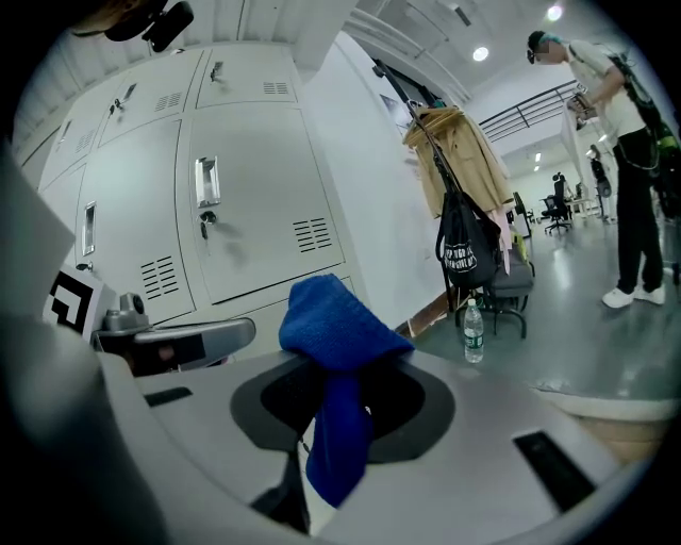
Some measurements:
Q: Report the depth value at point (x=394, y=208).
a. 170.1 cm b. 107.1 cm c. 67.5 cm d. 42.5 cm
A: b
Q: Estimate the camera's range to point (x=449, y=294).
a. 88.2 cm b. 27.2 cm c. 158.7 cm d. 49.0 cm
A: a
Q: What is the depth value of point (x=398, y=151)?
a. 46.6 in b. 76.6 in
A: a
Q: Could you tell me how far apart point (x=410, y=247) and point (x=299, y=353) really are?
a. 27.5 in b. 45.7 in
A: b
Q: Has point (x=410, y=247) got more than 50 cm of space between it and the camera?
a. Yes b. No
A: a
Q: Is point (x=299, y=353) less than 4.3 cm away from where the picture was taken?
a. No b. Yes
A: a
